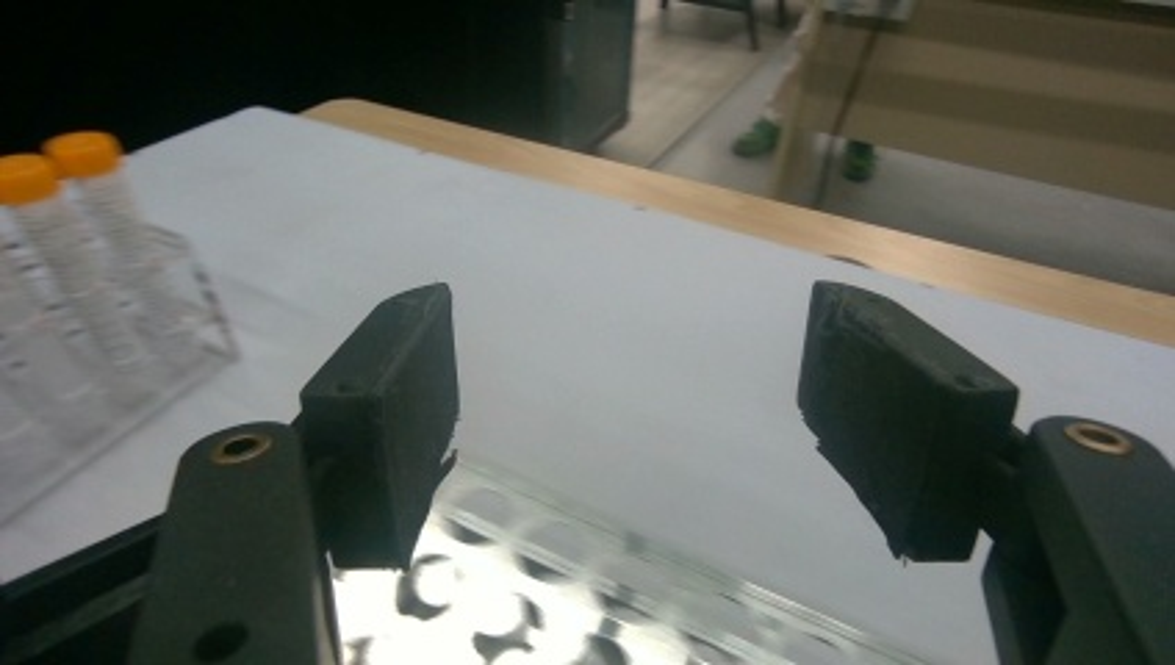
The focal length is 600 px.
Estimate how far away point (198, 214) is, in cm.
42.0
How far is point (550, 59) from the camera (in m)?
1.501
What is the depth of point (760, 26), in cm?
356.7
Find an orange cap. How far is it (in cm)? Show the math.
Pixel: (31, 187)
Endpoints: (29, 156), (29, 200)
Apparent size = 200 − 156 = 44 px
Actual size ≈ 1.6 cm
Distance from the camera = focal length × actual size / apparent size = 600 × 1.6 / 44 = 21.8 cm
